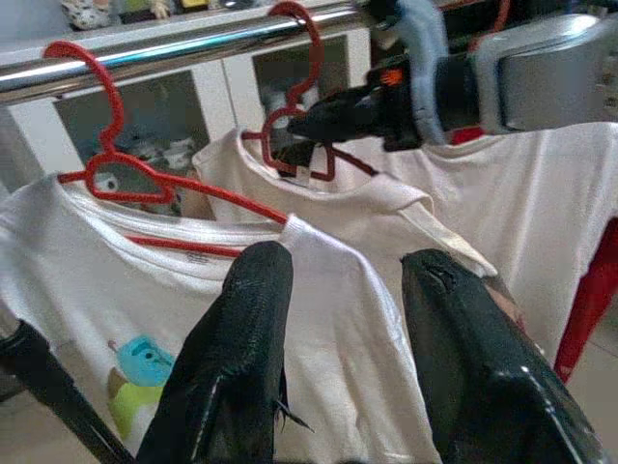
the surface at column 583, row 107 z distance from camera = 198 millimeters
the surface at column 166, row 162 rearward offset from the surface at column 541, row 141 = 413 millimeters
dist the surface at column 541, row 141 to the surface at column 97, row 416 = 545 millimeters
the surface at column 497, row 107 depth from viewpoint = 218 millimeters
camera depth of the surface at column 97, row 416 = 368 millimeters
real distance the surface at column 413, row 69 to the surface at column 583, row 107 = 91 millimeters
